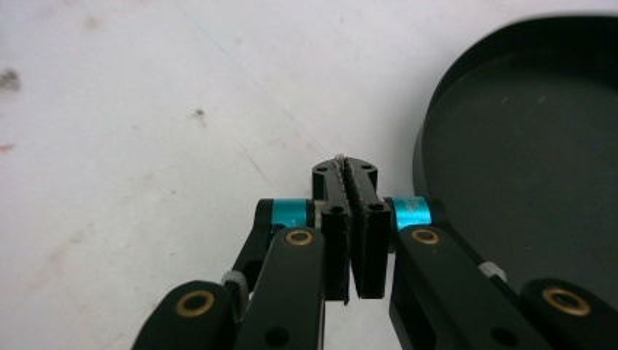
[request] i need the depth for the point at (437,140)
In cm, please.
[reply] 16.7
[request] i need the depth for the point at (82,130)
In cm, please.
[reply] 20.4
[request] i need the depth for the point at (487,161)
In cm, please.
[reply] 16.1
